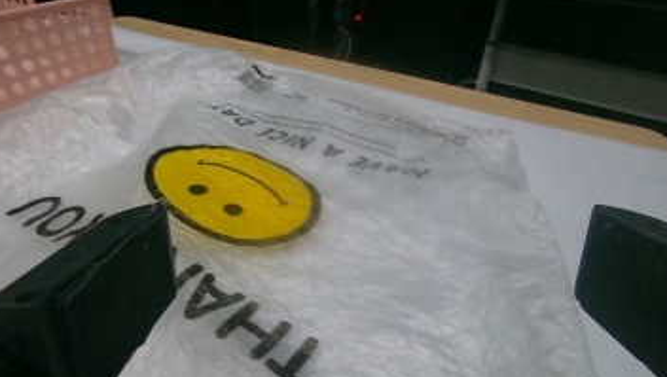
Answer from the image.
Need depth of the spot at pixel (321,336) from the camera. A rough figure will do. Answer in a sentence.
The z-distance from the camera to the spot at pixel (321,336) is 19 cm.

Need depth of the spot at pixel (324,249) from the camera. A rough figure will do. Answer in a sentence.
The z-distance from the camera to the spot at pixel (324,249) is 23 cm.

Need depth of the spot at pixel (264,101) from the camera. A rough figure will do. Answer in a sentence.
The z-distance from the camera to the spot at pixel (264,101) is 37 cm.

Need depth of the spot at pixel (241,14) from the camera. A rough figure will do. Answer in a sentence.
The z-distance from the camera to the spot at pixel (241,14) is 151 cm.

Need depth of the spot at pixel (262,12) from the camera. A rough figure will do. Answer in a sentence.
The z-distance from the camera to the spot at pixel (262,12) is 155 cm.

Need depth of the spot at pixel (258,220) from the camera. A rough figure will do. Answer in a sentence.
The z-distance from the camera to the spot at pixel (258,220) is 24 cm.

